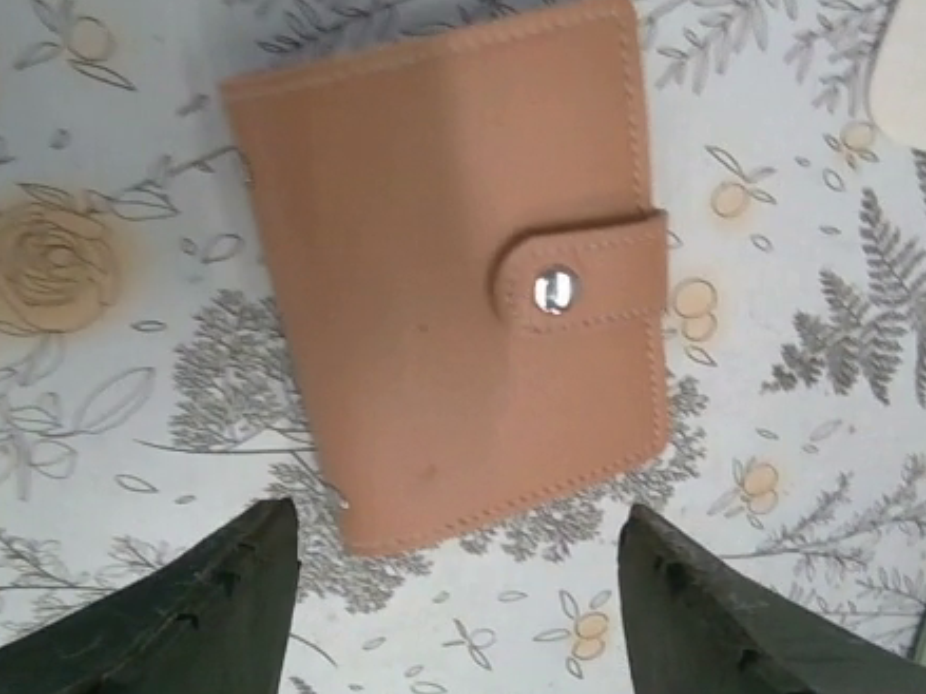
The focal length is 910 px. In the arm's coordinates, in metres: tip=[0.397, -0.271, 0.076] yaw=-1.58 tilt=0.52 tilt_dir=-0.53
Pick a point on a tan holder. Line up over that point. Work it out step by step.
Tan holder: pixel (444, 321)
Where the gripper would land: (397, 412)
Offset right in the image: about 0.010 m
Offset up in the image: about 0.019 m
Image right, in the arm's axes = (cos(yaw), sin(yaw)) = (cos(-1.58), sin(-1.58)) = (-0.009, -1.000)
Image up, in the arm's axes = (-sin(yaw), cos(yaw)) = (1.000, -0.009)
Move = offset right * image right + offset up * image up = 0.010 * (-0.009, -1.000) + 0.019 * (1.000, -0.009) = (0.019, -0.010) m
New position = tip + move = (0.397, -0.271) + (0.019, -0.010) = (0.416, -0.281) m
Length of the move = sqrt(0.019^2 + (-0.010)^2) = 0.021 m
Lined up already (within 0.02 m)? 0.021 >= 0.02, so no
